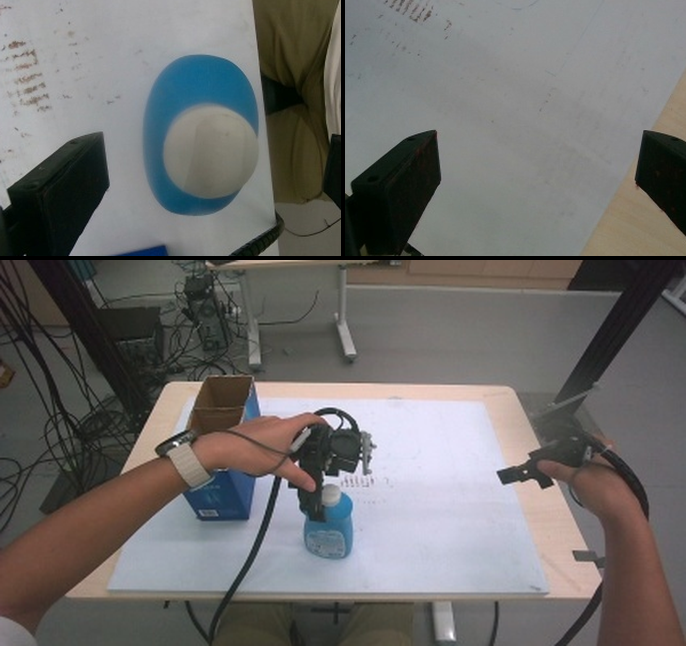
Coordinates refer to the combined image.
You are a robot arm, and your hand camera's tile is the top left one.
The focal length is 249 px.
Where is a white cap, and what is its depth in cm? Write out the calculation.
Location: (211, 149)
Endpoints: (164, 151), (258, 151)
Apparent size = 258 − 164 = 94 px
True size ≈ 3.1 cm
Distance from the camera = focal length × true size ÷ apparent size = 249 × 3.1 ÷ 94 = 8.2 cm
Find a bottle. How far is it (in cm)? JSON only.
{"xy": [199, 80], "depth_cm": 10.1}
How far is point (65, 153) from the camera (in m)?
0.078
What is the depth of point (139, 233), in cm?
30.0
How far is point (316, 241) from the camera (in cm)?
110.1
